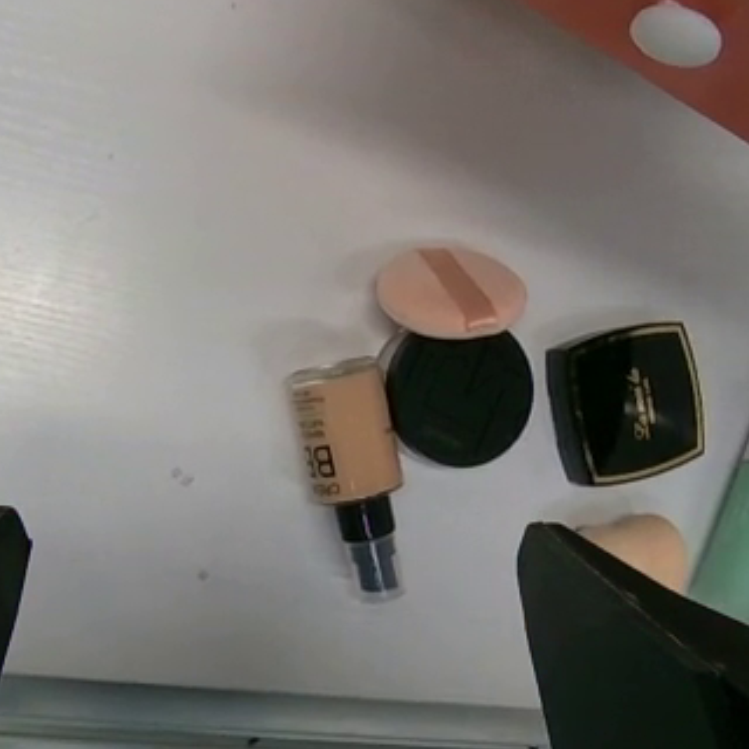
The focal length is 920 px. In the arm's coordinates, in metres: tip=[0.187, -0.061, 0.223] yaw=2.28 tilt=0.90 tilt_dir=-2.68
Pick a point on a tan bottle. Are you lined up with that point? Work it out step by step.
Tan bottle: pixel (342, 422)
Where the gripper would land if lowered straight down: (126, 458)
Gap right in the picture ~ 0.077 m
Gap up in the picture ~ 0.016 m
Picture right, in the arm's axes = (cos(yaw), sin(yaw)) = (cos(2.28), sin(2.28)) = (-0.651, 0.759)
Picture up, in the arm's axes = (-sin(yaw), cos(yaw)) = (-0.759, -0.651)
Move = gap right * picture right + gap up * picture up = 0.077 * (-0.651, 0.759) + 0.016 * (-0.759, -0.651) = (-0.062, 0.048) m
Target = tip + move = (0.187, -0.061) + (-0.062, 0.048) = (0.125, -0.013) m
Distance to move = sqrt((-0.062)**2 + 0.048**2) = 0.078 m
Lined up (within 0.02 m)? 0.078 >= 0.02, so no
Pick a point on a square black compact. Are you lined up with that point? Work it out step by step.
Square black compact: pixel (623, 387)
Where the gripper would land if lowered straight down: (126, 458)
Gap right in the picture ~ 0.210 m
Gap up in the picture ~ 0.031 m
Picture right, in the arm's axes = (cos(yaw), sin(yaw)) = (cos(2.28), sin(2.28)) = (-0.651, 0.759)
Picture up, in the arm's axes = (-sin(yaw), cos(yaw)) = (-0.759, -0.651)
Move = gap right * picture right + gap up * picture up = 0.210 * (-0.651, 0.759) + 0.031 * (-0.759, -0.651) = (-0.160, 0.139) m
Target = tip + move = (0.187, -0.061) + (-0.160, 0.139) = (0.027, 0.078) m
Distance to move = sqrt((-0.160)**2 + 0.139**2) = 0.212 m
Lined up (within 0.02 m)? 0.212 >= 0.02, so no
